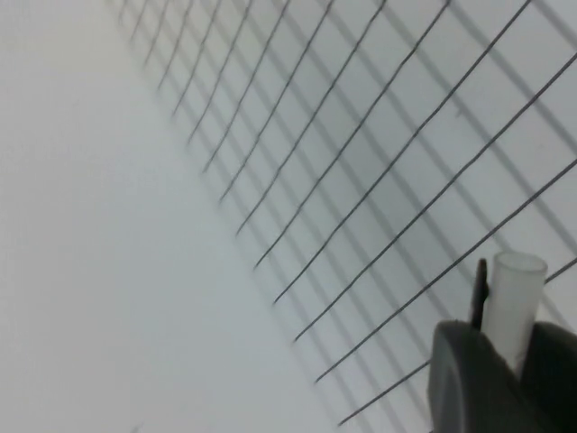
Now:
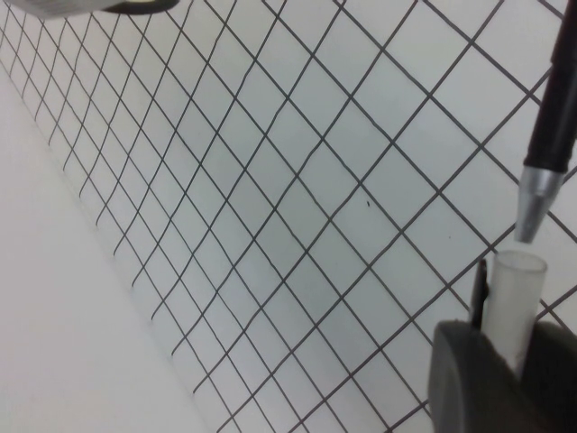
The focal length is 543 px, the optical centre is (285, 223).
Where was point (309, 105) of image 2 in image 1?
[401, 16]
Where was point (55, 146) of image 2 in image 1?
[150, 69]
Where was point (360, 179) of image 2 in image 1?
[450, 90]
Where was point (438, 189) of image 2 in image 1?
[532, 97]
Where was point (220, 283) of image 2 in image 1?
[305, 199]
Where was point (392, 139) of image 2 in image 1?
[487, 47]
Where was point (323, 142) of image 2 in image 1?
[413, 54]
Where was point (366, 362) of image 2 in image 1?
[447, 272]
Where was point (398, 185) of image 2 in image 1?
[491, 96]
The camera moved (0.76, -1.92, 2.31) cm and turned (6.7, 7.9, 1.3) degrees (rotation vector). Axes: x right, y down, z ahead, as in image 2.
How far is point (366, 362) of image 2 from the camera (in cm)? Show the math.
Same point in image 1: (447, 272)
Lens distortion: small
Without the rotation = (447, 272) rotated by (-6.7, -7.9, -1.3) degrees = (372, 332)
Shift in y = 332 - 362 = -30 px
Pixels from centre = 332 - 223 = 109 px
Depth = (focal length * move down - pixels from centre * move ahead) / shift = (543 * (-1.92) - 109 * 2.31) / (-30) = (-1042.56 - 251.79) / (-30) = -1294.35 / (-30) = 43.1 cm
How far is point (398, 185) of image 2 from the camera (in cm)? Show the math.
Same point in image 1: (491, 96)
Lens distortion: small
Without the rotation = (491, 96) rotated by (-6.7, -7.9, -1.3) degrees = (404, 162)
Shift in y = 162 - 185 = -23 px
Pixels from centre = 162 - 223 = -61 px
Depth = (focal length * move down - pixels from centre * move ahead) / shift = (543 * (-1.92) - (-61) * 2.31) / (-23) = (-1042.56 - (-140.91)) / (-23) = -901.65 / (-23) = 39.2 cm
